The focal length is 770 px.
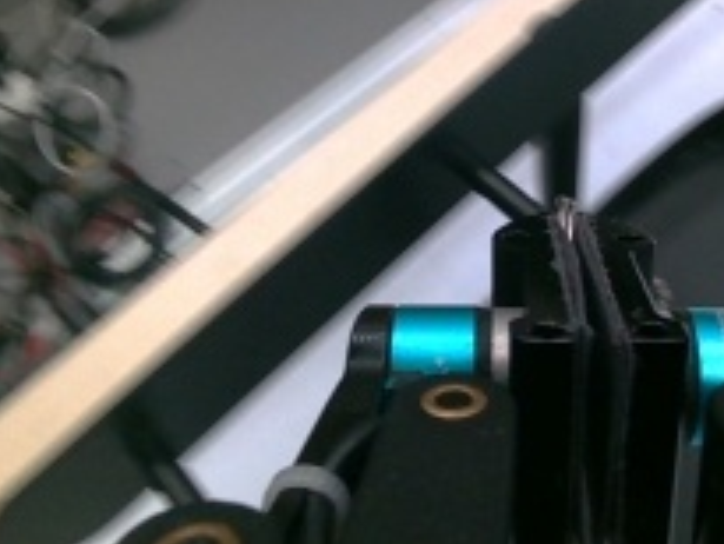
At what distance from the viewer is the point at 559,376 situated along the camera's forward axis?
81 millimetres

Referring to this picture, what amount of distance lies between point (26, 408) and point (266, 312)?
0.29 m

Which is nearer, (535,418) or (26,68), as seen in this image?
(535,418)

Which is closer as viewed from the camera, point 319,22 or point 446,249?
point 446,249

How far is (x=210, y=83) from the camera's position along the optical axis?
1.29 metres

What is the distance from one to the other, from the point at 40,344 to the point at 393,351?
119.2cm

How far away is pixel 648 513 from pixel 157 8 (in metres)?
1.42

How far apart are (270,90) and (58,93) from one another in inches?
14.20

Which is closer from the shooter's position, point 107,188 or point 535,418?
point 535,418

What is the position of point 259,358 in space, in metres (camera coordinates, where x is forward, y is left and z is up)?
(0.128, 0.016, -0.014)

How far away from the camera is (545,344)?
8.1 centimetres

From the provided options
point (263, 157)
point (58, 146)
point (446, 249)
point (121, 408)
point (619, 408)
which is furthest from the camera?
point (58, 146)

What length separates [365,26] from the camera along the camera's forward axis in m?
1.25

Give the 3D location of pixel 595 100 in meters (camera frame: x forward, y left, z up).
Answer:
(0.327, -0.104, 0.076)

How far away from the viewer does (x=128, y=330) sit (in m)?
0.37

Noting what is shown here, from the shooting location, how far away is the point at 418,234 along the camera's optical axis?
0.13 meters

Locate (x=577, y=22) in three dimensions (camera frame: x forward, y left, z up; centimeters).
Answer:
(12.2, -3.6, 4.1)

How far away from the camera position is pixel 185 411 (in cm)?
12.5

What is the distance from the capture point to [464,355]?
0.09 metres

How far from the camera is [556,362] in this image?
8.1 cm

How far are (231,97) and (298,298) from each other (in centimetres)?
120.2

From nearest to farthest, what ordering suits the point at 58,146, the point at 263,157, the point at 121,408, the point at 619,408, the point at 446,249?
the point at 619,408, the point at 121,408, the point at 446,249, the point at 263,157, the point at 58,146

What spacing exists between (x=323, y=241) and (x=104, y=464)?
0.05 m
